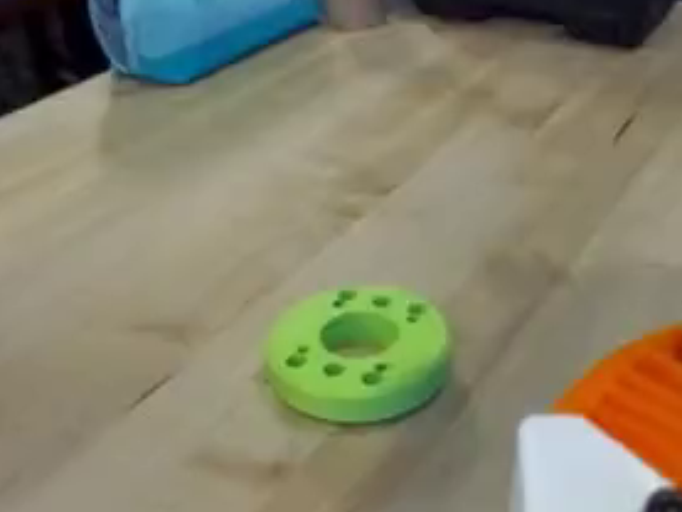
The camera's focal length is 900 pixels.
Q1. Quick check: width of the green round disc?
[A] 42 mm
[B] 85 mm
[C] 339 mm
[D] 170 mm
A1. B

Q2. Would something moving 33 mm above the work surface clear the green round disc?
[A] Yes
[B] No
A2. A

